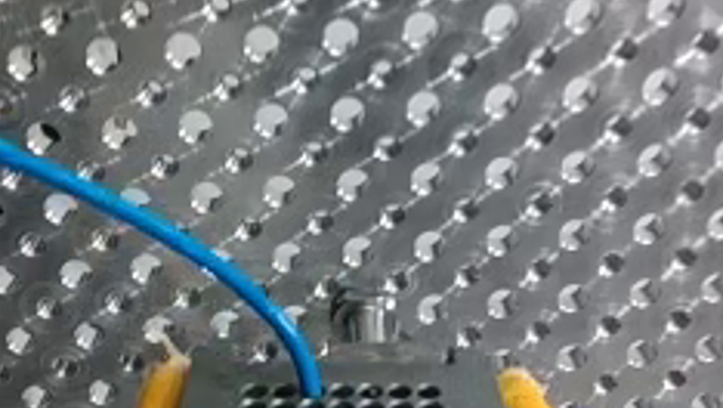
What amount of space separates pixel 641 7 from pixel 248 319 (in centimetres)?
13.5

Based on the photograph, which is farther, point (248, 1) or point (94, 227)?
point (94, 227)

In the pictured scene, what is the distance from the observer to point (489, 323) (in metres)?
0.270

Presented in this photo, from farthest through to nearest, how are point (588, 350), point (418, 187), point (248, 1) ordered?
point (588, 350) → point (418, 187) → point (248, 1)

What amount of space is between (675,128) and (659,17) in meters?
0.030

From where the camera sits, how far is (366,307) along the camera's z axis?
26.0 centimetres

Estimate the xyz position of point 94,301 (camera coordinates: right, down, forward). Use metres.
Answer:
(-0.077, 0.028, 0.265)

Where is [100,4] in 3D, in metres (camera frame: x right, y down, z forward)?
(-0.065, -0.049, 0.233)

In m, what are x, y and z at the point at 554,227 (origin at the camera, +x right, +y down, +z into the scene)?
(0.053, 0.007, 0.259)

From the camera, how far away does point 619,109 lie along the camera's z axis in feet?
0.808

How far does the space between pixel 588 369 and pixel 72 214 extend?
156mm

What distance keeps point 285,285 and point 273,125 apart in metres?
0.048

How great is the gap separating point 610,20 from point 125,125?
12.7 cm

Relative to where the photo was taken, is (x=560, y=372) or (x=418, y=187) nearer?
(x=418, y=187)

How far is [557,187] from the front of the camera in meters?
0.254

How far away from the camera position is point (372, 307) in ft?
0.856

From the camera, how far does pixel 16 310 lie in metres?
0.265

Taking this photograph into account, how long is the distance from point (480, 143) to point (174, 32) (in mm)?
84

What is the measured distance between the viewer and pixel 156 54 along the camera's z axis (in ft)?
0.780

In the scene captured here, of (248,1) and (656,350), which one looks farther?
(656,350)

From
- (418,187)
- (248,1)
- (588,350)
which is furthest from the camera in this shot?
(588,350)

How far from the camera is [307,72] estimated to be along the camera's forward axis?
243mm

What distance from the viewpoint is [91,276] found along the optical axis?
26.2 centimetres
